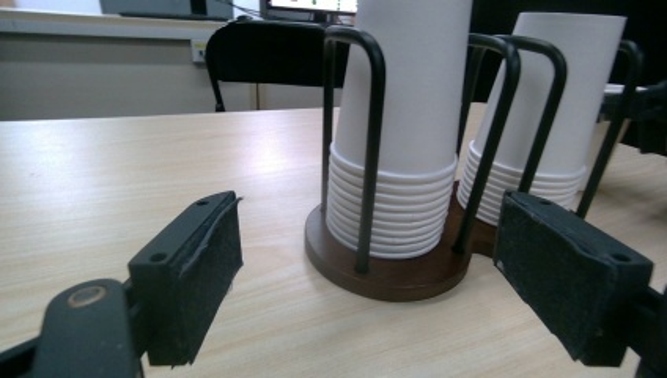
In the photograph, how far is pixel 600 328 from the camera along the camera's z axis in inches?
2.56

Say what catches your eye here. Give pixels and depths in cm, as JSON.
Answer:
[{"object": "holder", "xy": [394, 276], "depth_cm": 18.6}]

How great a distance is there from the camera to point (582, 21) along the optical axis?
18.0 cm

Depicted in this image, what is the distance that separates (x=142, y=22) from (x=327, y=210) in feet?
4.586

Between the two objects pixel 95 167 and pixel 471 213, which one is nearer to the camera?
pixel 471 213

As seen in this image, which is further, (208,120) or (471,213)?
(208,120)

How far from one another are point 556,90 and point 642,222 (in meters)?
0.187

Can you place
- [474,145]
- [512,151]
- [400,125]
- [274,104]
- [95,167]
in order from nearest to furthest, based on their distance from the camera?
[400,125], [512,151], [474,145], [95,167], [274,104]

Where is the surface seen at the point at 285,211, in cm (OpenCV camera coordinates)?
(-3.7, 1.7, 26.2)

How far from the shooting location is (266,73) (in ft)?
3.251

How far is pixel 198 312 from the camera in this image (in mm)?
72

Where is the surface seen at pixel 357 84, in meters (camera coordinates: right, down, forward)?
(0.012, -0.053, 0.171)

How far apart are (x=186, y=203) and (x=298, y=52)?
2.561ft

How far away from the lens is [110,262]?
199 mm

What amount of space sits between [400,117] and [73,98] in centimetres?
153.7

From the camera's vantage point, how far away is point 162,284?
6.2 cm

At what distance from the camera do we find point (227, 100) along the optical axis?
150.9 centimetres

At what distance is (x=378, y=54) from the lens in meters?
0.141
